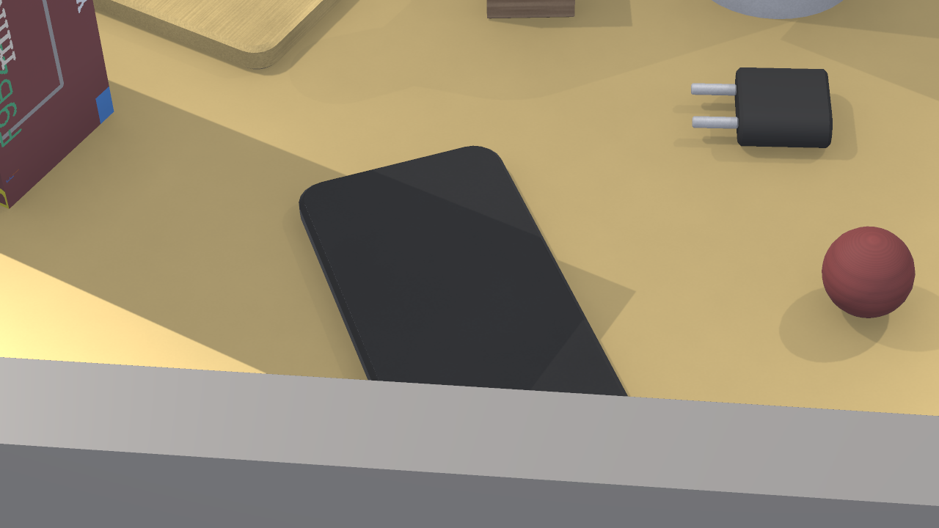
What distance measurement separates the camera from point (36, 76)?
721 mm

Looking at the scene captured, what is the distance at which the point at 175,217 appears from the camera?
0.73 metres

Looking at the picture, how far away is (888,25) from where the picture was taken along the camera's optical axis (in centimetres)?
80.2

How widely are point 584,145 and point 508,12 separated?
8.1 centimetres

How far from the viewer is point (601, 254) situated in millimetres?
714

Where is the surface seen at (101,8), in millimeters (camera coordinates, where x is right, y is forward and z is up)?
(-149, 813, 103)

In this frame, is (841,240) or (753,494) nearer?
(753,494)

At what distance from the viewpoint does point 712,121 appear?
749mm

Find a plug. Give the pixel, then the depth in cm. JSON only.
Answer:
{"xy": [775, 107], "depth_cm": 74.5}

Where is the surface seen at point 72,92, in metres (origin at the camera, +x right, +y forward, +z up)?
(-0.147, 0.744, 0.063)

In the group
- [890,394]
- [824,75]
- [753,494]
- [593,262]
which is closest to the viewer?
[753,494]

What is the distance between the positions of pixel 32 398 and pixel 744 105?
0.43 meters

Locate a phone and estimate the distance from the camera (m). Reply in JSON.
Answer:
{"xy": [451, 279], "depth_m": 0.695}

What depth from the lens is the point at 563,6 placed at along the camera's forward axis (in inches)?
31.65

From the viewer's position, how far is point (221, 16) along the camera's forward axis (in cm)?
79.4

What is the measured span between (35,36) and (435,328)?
17.8 centimetres

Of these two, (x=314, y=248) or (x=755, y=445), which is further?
(x=314, y=248)

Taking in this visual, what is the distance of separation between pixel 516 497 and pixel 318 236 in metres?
0.37

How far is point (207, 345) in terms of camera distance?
687 millimetres
